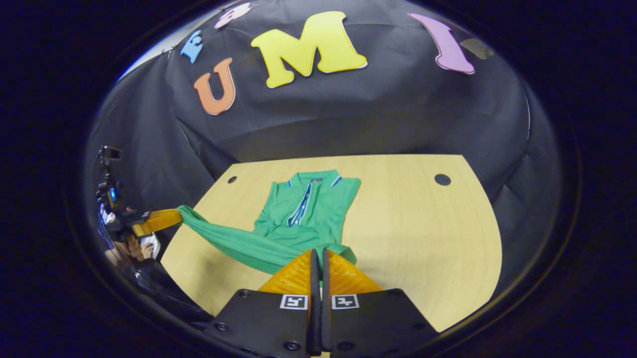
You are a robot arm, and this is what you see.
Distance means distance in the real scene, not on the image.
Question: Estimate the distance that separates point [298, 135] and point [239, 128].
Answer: 293 millimeters.

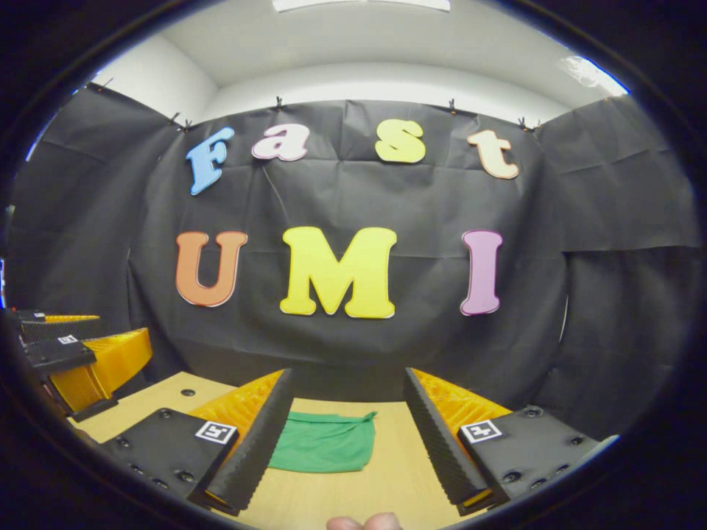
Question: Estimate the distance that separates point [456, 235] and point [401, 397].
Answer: 644 millimeters.

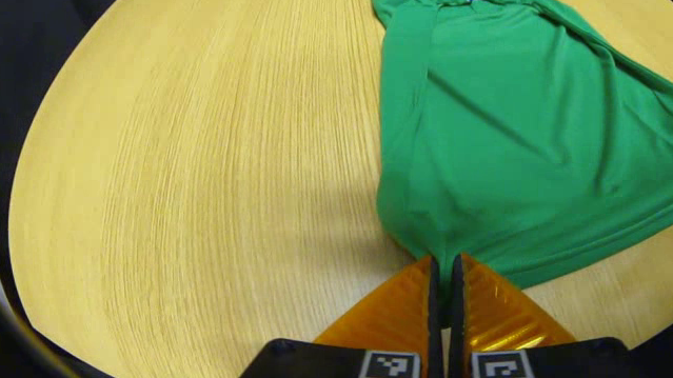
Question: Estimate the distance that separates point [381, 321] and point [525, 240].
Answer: 123 millimeters.

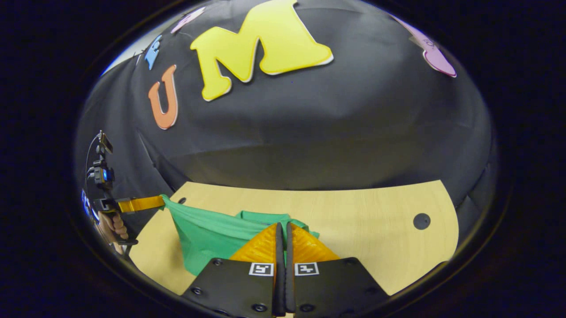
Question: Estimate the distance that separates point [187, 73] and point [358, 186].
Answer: 647 millimeters.

